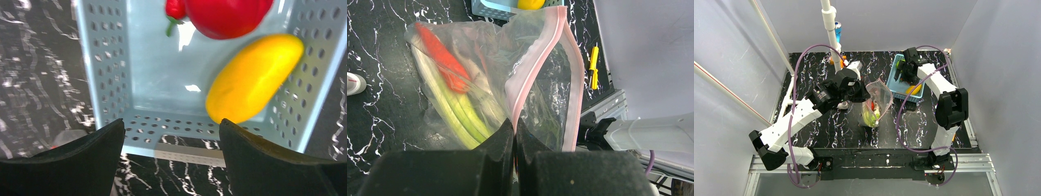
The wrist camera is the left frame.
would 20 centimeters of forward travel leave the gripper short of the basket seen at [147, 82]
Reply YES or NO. NO
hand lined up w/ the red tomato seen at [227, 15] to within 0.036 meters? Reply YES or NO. NO
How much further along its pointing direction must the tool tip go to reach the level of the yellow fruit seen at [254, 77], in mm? 43 millimeters forward.
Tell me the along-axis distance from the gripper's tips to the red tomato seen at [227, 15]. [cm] The red tomato seen at [227, 15] is 5.3 centimeters ahead.
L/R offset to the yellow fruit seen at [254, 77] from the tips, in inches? From here, 3.1 inches to the right.
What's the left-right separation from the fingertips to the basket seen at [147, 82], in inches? 1.3 inches to the left or so.
